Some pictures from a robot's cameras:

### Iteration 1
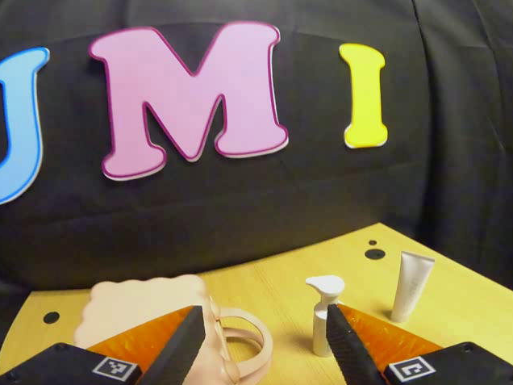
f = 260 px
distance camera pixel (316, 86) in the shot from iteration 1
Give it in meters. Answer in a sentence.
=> It's about 0.520 meters away.
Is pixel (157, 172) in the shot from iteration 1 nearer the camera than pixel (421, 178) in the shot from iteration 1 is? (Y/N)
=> Y

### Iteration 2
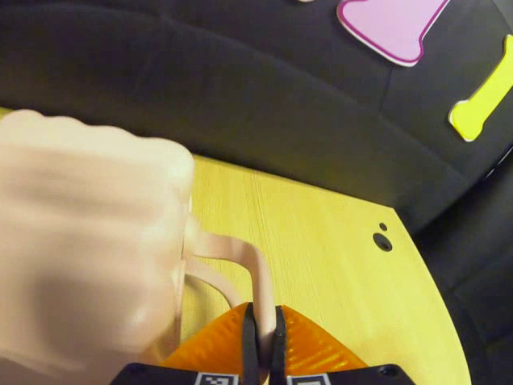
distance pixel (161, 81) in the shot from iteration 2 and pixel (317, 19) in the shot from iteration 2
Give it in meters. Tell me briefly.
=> Around 0.211 meters, point to point.
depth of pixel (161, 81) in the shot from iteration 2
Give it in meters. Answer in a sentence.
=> I'd say 0.290 meters.
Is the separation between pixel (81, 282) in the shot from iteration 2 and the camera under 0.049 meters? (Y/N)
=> N
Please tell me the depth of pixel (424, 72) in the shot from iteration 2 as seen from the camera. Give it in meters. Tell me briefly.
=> 0.290 meters, roughly.
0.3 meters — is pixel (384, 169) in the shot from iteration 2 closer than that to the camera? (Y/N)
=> N
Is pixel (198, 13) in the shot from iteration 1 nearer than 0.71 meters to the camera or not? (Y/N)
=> Y
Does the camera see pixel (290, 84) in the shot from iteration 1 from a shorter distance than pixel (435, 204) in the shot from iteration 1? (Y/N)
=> Y
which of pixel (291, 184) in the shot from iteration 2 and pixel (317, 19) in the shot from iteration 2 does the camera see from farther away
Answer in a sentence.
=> Pixel (291, 184) in the shot from iteration 2, it's more distant.
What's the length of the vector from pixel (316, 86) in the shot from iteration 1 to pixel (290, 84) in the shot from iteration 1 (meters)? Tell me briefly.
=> 0.065 meters
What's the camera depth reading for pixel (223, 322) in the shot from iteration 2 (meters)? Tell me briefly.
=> About 0.112 meters from the camera.
